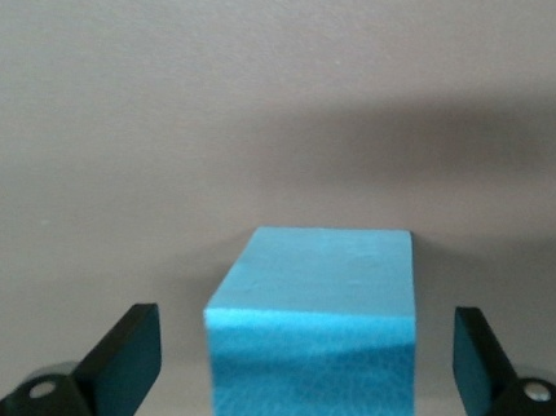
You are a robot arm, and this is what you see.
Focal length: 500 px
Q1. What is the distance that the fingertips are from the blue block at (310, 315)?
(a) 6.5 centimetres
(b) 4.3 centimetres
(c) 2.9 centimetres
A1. c

